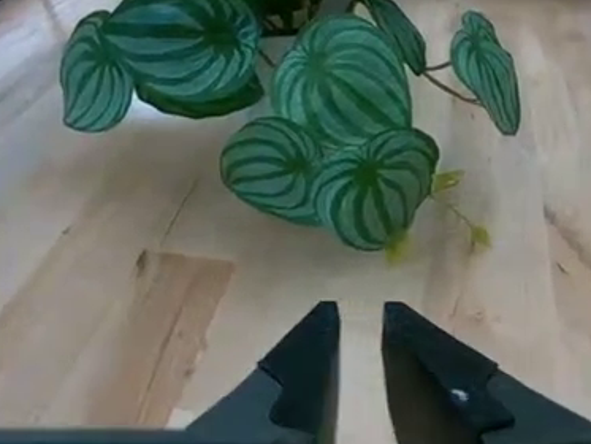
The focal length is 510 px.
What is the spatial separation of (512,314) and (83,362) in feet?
0.57

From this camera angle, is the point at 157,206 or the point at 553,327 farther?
the point at 157,206

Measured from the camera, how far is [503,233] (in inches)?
9.30

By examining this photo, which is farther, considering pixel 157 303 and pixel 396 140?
pixel 157 303

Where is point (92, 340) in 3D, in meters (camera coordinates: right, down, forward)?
(-0.084, 0.049, 0.215)

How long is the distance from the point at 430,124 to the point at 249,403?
26.8 centimetres

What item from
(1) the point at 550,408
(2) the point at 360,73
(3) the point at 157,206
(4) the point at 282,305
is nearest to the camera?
(1) the point at 550,408

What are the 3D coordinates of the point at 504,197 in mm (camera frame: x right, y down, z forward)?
(105, -12, 254)

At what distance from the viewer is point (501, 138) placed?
0.947ft

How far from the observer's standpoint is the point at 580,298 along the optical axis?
0.679 ft

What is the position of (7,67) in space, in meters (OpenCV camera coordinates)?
(-0.225, -0.120, 0.408)

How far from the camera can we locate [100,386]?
0.20m

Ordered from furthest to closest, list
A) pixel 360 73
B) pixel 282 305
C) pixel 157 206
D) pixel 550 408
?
pixel 157 206, pixel 282 305, pixel 360 73, pixel 550 408

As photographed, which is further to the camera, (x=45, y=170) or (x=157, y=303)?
(x=45, y=170)

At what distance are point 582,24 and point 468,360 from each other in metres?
0.40

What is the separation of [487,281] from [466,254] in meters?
0.02

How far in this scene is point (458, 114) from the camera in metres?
0.31

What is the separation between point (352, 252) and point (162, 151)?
0.458 ft

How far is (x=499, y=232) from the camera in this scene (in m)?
0.24

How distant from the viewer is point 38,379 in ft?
0.67

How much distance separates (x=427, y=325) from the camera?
9.0cm

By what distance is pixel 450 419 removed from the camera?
6.5 centimetres

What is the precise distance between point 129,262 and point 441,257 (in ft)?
0.48
